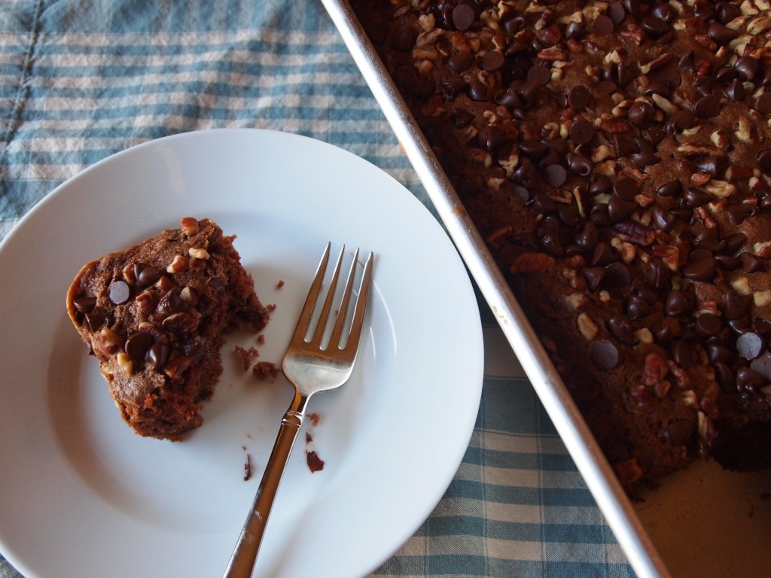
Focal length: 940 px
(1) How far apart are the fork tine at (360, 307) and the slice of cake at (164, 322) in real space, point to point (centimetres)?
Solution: 7.8
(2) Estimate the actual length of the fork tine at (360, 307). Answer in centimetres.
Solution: 4.1
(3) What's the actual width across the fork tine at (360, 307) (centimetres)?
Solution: 0.4
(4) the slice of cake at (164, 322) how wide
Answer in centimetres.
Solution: 7.3
